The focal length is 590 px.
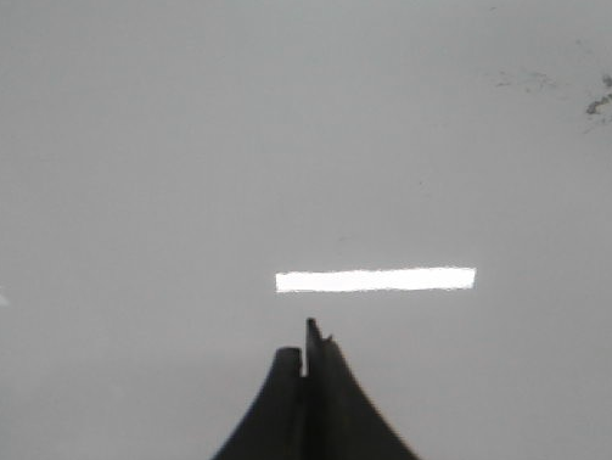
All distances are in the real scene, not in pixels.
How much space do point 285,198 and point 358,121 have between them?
0.061 metres

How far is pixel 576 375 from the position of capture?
31.7cm

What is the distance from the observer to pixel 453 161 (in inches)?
13.19

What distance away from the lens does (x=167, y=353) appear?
0.334 meters

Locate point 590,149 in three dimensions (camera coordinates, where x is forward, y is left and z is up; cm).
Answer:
(33.2, -15.8, 4.5)

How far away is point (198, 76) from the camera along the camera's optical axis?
34.9 centimetres

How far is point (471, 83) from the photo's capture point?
340 millimetres

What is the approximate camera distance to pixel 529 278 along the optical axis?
325 millimetres

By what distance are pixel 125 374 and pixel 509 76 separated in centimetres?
27.4

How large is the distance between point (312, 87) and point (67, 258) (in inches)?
6.75

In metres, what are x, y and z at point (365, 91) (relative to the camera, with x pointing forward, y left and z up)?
(0.343, -0.034, 0.080)

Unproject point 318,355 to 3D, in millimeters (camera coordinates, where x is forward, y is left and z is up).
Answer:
(113, -2, -24)

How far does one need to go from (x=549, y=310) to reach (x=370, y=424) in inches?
10.53

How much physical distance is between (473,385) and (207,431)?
14.7 centimetres

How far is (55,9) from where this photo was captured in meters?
0.360

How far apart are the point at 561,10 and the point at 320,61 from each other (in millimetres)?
140

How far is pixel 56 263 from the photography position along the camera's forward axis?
342 mm

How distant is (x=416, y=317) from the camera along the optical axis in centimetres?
32.7
